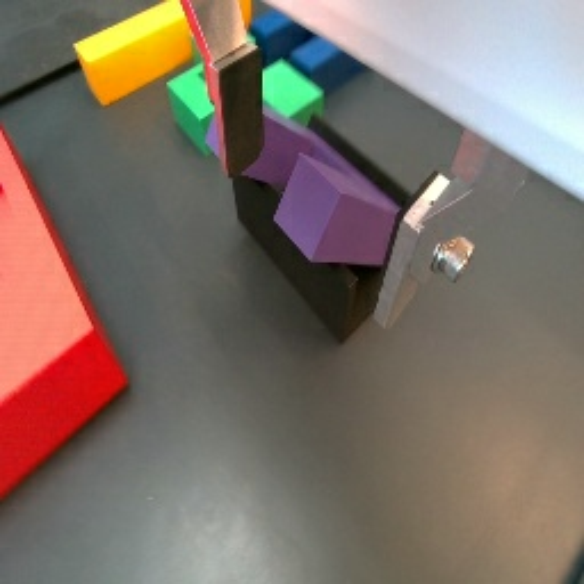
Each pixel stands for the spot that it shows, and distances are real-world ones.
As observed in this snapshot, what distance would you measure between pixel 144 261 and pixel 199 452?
0.13 m

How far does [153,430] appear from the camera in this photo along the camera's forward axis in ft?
0.71

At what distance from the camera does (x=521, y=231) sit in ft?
0.92

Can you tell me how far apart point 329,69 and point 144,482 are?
317 millimetres

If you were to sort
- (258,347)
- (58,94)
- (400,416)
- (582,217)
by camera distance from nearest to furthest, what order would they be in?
(400,416) < (258,347) < (582,217) < (58,94)

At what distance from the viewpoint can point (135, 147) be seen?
0.34m

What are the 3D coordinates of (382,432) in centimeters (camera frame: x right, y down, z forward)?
(5.8, 6.1, 21.2)

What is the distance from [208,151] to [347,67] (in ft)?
0.54

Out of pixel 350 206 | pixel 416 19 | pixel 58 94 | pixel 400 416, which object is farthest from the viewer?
pixel 58 94

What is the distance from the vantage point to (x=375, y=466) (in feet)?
0.67

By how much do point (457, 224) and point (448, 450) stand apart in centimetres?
14.3

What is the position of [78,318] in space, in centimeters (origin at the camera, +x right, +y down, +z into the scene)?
(-11.0, 0.9, 18.9)

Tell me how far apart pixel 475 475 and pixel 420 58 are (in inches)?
7.50

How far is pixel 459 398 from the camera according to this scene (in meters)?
0.22

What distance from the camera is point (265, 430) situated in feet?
0.70

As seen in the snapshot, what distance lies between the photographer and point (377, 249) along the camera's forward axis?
22.9 cm

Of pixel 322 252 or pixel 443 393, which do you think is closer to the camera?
pixel 322 252

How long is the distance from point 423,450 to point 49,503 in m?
0.21

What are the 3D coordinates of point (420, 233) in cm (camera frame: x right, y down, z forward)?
(3.7, -1.3, 9.8)

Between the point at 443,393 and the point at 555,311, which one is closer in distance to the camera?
the point at 443,393

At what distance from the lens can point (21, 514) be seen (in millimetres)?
196

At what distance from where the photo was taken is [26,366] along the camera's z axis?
0.18 metres

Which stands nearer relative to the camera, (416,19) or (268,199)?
(416,19)
